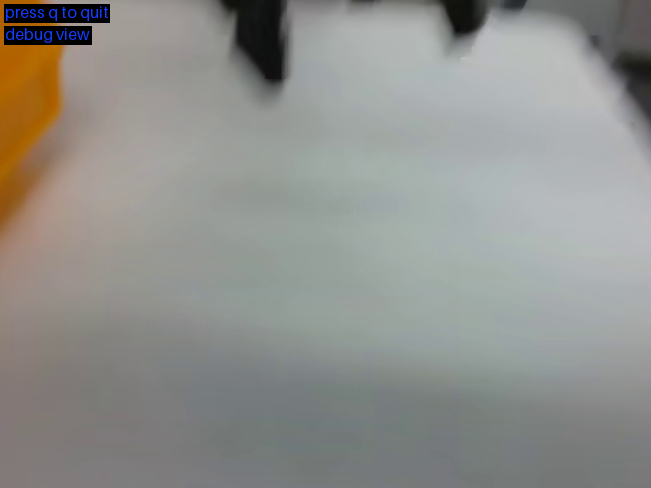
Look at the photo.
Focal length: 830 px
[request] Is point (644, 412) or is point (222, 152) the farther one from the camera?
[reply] point (222, 152)
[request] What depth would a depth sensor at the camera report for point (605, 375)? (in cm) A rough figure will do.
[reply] 30 cm
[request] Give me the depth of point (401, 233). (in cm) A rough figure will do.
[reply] 36 cm
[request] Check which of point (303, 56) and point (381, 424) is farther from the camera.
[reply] point (303, 56)
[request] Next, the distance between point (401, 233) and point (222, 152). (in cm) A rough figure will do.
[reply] 11 cm
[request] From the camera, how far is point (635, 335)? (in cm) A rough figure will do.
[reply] 32 cm
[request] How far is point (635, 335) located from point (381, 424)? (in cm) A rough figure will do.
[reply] 11 cm
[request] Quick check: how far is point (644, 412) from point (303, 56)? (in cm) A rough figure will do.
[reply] 31 cm
